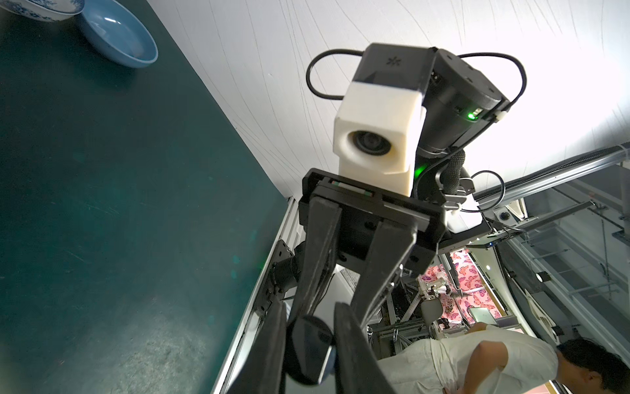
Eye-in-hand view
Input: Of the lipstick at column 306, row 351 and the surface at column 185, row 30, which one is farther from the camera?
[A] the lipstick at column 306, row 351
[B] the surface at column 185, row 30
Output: B
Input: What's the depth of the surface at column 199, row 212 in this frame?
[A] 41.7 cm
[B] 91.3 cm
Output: A
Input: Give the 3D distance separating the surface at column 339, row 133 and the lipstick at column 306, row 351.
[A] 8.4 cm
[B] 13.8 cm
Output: A
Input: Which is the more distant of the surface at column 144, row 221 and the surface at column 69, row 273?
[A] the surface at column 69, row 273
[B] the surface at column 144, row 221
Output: B
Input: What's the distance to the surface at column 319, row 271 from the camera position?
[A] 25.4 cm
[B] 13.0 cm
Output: B
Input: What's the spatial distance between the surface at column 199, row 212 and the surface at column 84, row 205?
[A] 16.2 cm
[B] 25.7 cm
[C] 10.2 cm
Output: A
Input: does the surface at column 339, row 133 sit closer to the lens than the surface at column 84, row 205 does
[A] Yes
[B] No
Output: A
